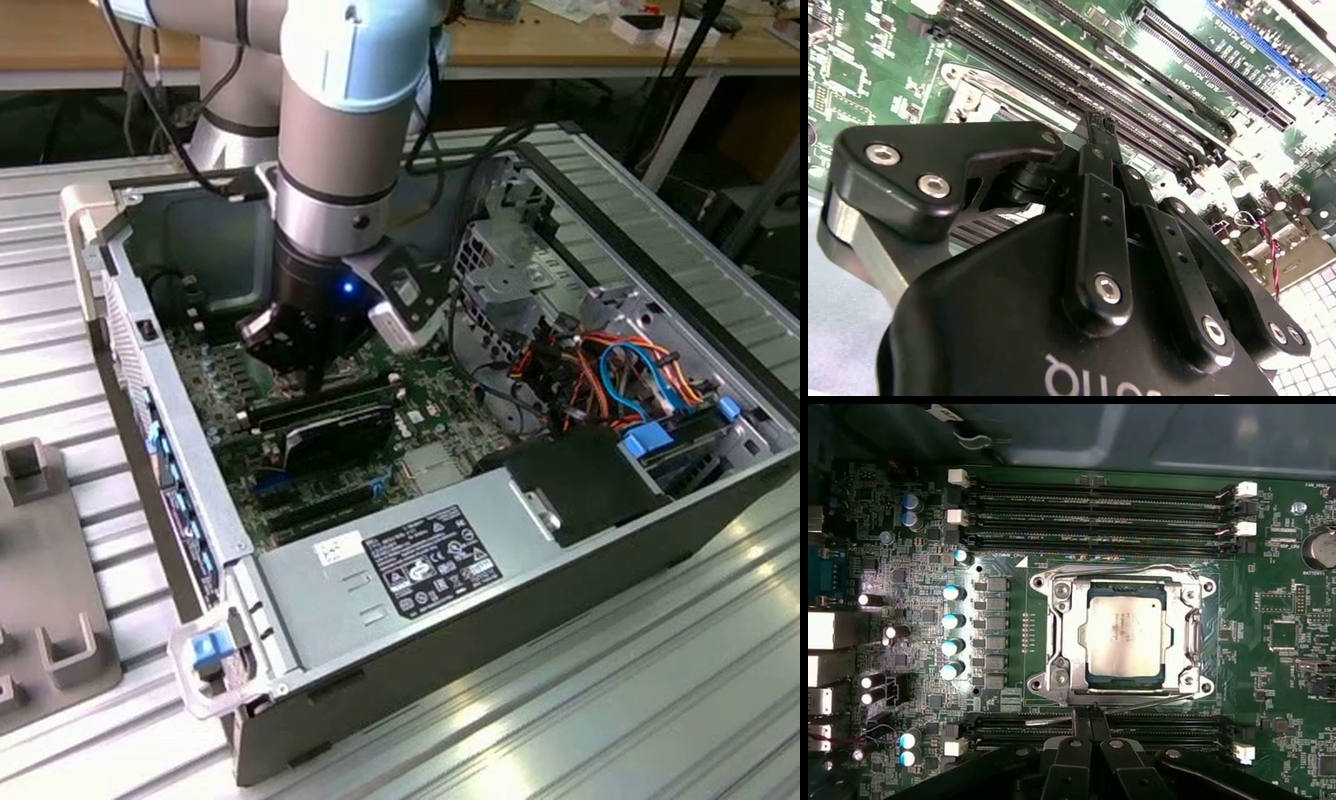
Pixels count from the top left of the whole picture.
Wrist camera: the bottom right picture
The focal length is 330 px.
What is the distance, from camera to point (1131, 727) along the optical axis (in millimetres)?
177

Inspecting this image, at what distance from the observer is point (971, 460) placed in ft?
0.573

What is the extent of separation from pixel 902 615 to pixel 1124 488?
138mm

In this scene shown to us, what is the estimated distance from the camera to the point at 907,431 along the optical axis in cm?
14.8

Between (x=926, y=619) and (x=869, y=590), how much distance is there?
0.112ft

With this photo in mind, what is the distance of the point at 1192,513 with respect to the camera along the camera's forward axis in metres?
0.179

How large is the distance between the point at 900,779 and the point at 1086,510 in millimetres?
177

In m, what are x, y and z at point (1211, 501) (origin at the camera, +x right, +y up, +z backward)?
(0.077, 0.059, -0.179)

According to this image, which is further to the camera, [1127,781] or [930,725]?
[930,725]

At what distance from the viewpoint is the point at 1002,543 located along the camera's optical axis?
0.176m

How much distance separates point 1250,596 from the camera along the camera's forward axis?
0.183 m

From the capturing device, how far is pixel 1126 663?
0.172 metres

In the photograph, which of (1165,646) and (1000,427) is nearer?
(1000,427)

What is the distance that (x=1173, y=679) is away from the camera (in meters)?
0.174

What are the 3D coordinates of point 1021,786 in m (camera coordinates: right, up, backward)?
(-0.015, -0.055, -0.101)

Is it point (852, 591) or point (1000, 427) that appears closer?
point (1000, 427)

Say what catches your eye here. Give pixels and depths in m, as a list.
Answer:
- green motherboard (1271,626): 0.183 m
- cpu cover (1189,624): 0.176 m

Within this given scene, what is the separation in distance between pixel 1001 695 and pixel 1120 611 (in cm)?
7.9
